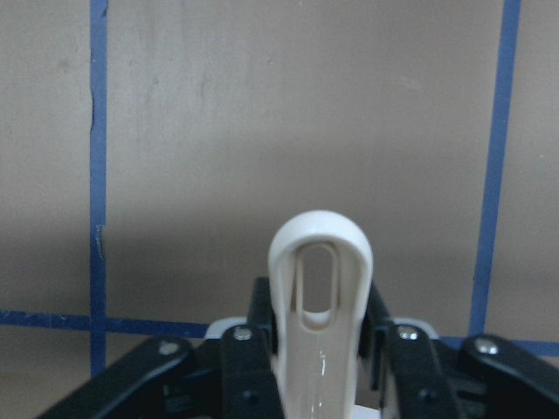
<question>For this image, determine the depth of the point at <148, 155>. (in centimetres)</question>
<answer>25.4</answer>
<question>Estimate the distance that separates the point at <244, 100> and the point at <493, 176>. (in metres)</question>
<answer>0.161</answer>
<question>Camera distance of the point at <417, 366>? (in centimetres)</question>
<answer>9.2</answer>
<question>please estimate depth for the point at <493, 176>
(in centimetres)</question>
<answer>25.0</answer>
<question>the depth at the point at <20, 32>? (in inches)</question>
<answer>9.8</answer>
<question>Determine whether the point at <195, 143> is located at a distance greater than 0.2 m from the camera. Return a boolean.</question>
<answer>true</answer>
